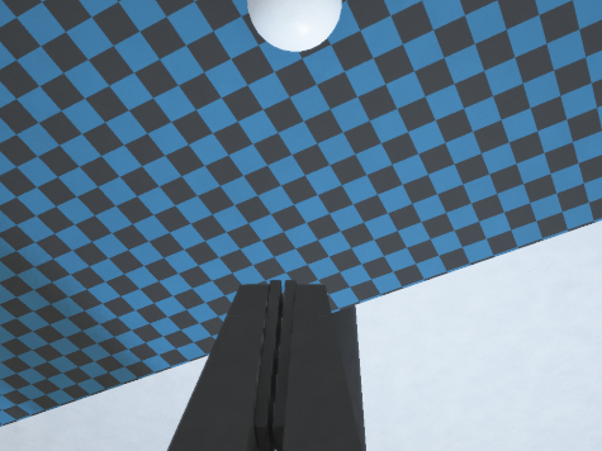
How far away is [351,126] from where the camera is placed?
0.769ft

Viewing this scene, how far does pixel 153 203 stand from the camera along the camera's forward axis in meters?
0.26

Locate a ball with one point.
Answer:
[294,1]

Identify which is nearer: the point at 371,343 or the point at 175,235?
the point at 175,235

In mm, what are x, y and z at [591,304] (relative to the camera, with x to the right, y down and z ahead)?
(816, 223, 1596)

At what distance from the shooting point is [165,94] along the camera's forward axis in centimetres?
22.7

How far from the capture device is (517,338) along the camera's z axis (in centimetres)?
169.5

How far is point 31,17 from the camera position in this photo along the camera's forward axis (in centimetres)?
20.9

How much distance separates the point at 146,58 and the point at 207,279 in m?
0.12

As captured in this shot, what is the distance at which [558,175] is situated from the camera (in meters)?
0.25

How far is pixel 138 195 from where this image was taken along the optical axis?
10.22 inches

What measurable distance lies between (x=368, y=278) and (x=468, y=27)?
0.13 metres

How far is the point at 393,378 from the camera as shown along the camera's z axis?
5.992 ft

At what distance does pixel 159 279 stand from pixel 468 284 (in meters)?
1.37

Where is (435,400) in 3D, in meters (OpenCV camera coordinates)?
(0.445, 0.581, 1.904)

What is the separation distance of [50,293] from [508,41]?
0.25 meters
